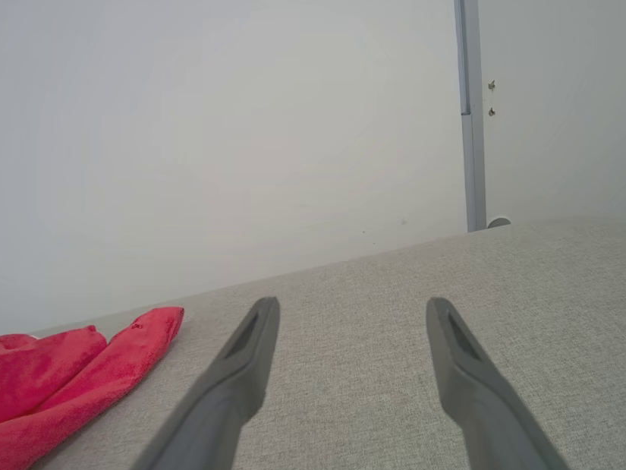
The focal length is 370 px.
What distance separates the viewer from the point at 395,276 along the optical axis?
0.345m

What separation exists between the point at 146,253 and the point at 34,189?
166mm

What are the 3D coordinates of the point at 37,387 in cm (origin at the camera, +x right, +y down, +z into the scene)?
(-19.5, 10.8, 26.9)

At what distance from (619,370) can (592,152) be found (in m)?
0.532

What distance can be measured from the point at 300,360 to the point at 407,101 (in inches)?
16.51

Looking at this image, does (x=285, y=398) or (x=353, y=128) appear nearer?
(x=285, y=398)

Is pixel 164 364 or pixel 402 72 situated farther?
pixel 402 72

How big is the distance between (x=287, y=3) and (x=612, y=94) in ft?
1.644

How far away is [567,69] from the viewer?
1.777ft

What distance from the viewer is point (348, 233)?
0.603 metres

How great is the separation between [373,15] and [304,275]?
354 mm

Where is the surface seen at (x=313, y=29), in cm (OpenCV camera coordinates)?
(0.2, -26.1, 50.2)

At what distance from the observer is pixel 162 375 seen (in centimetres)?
27.3

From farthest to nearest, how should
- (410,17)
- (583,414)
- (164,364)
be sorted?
(410,17), (164,364), (583,414)

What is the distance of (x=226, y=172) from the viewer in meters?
0.562

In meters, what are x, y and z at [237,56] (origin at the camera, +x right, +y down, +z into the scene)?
(-0.096, -0.227, 0.511)

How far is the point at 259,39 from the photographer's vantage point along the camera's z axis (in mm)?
505

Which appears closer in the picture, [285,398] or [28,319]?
[285,398]

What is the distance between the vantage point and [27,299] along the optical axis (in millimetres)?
615

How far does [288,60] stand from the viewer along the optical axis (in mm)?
515

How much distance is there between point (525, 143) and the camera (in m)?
0.582

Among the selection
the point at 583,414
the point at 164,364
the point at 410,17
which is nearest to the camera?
the point at 583,414

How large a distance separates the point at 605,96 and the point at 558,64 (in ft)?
0.316
